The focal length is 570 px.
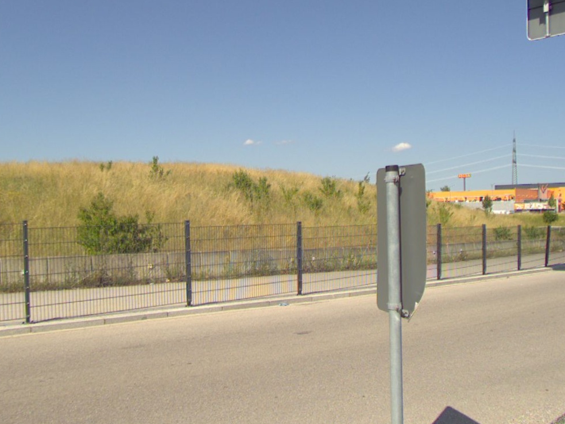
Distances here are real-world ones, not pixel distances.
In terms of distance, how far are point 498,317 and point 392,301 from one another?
192 cm

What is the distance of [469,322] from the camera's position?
8.63m

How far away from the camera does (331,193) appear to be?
35.2 metres

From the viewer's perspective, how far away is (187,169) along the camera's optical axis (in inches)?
1185

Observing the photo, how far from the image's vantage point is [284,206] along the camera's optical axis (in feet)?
95.2

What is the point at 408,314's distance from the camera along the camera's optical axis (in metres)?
9.14

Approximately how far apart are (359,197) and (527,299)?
27237mm

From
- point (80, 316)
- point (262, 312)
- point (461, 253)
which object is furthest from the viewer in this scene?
point (461, 253)

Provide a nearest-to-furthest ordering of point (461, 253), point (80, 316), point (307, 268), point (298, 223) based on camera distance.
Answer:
point (80, 316) < point (307, 268) < point (298, 223) < point (461, 253)

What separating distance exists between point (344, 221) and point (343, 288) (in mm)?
17234

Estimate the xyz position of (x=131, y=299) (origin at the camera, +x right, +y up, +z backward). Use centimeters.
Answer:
(-276, -154, -1017)

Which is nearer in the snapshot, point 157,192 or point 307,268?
point 307,268

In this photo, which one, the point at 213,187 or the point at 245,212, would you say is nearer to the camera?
the point at 245,212

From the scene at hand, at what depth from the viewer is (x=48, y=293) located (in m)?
11.2

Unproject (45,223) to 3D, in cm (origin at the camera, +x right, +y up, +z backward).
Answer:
(-742, -35, -1719)

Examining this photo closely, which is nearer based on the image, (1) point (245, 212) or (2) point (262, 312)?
(2) point (262, 312)

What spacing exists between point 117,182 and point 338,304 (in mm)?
14751

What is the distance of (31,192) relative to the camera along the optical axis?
1885 centimetres

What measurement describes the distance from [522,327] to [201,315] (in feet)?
14.9

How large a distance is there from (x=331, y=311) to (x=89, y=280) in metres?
6.16

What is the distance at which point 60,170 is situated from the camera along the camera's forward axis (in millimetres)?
24996

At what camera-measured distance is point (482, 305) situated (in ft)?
33.9

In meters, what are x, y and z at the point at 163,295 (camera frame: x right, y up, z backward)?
(-2.33, -1.56, -10.93)
